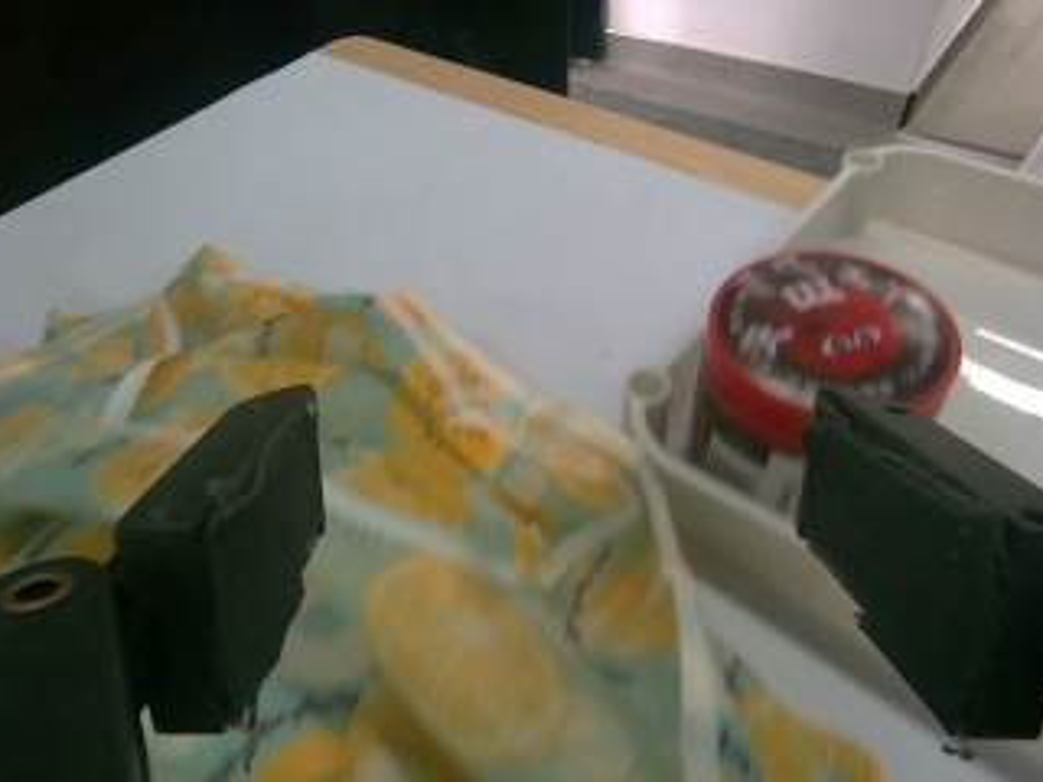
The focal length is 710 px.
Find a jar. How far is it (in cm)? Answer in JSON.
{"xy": [819, 317], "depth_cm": 19.0}
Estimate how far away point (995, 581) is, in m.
0.065
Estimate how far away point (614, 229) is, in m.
0.350
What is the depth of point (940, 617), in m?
0.073
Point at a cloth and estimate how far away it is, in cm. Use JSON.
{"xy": [503, 653], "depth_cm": 18.5}
